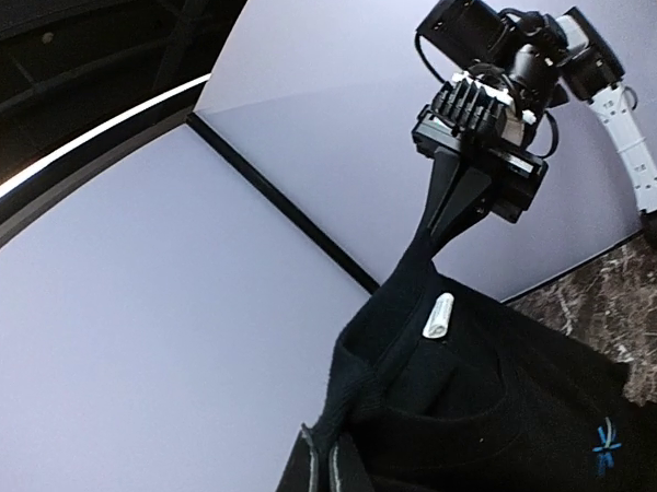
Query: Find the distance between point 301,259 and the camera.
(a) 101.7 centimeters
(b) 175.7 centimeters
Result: a
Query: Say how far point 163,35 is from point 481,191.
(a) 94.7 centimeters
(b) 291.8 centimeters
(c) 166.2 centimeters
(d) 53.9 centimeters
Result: b
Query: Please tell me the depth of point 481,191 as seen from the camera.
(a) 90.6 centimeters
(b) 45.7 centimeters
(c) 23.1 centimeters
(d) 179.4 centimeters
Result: c
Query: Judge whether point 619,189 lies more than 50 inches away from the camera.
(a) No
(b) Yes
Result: a
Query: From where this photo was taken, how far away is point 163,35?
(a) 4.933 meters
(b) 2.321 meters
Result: b
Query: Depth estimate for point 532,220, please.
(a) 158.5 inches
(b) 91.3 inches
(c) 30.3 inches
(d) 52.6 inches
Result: c
